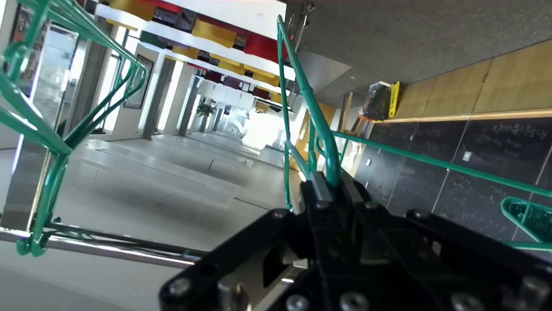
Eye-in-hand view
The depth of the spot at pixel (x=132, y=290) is 2.15 m.
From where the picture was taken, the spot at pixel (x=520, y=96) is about 2.56 m away.
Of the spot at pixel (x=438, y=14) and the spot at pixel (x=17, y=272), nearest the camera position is the spot at pixel (x=17, y=272).
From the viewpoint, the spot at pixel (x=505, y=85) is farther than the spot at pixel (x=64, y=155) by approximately 2.50 m.
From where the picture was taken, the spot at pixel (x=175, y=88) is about 7.95 m away.
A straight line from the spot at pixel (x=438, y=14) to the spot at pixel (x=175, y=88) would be 6.71 m long.
